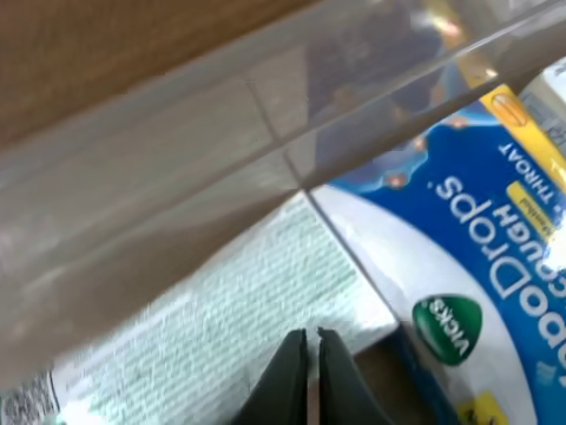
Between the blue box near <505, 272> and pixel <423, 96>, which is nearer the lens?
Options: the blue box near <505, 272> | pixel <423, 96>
the blue box near <505, 272>
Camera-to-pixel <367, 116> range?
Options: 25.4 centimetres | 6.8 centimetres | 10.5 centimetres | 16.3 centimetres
16.3 centimetres
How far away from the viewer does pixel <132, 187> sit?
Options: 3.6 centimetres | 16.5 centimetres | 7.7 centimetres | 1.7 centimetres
16.5 centimetres
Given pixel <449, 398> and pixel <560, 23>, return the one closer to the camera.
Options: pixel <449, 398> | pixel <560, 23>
pixel <449, 398>
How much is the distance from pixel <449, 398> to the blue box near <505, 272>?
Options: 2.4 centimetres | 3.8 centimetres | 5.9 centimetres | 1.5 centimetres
3.8 centimetres
